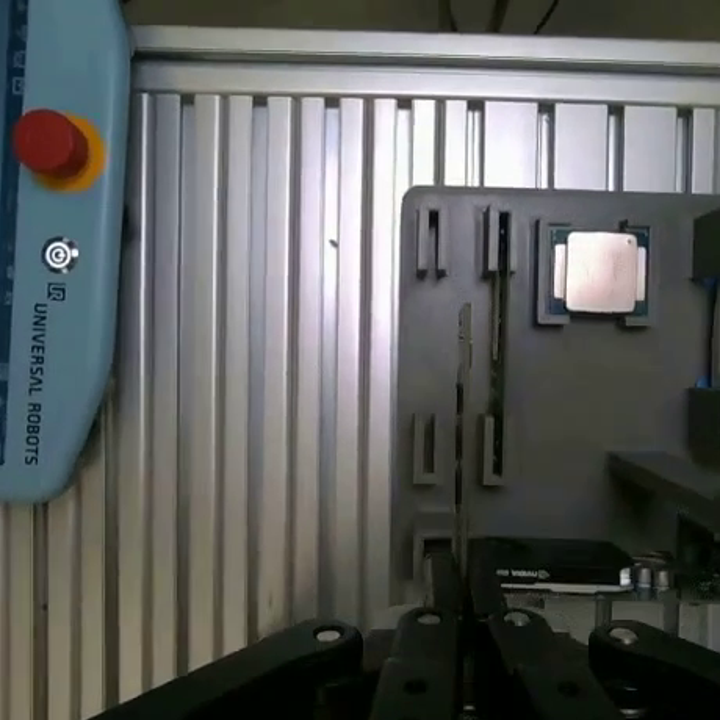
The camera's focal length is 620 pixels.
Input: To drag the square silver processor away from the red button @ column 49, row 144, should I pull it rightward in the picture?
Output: yes
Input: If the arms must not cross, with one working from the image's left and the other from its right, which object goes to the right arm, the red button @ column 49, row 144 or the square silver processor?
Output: the square silver processor
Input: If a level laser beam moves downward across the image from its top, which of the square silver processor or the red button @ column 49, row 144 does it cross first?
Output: the red button
